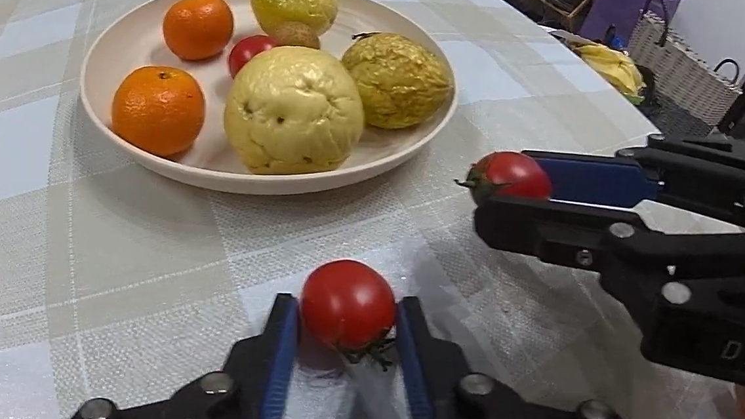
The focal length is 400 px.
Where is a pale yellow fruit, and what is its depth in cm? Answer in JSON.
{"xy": [292, 105], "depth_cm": 14.7}
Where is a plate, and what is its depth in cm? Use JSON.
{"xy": [132, 43], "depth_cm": 23.2}
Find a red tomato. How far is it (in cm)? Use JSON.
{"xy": [347, 304], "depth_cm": 11.2}
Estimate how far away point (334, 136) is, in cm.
15.7
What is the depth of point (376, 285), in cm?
11.9
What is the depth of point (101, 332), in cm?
12.9
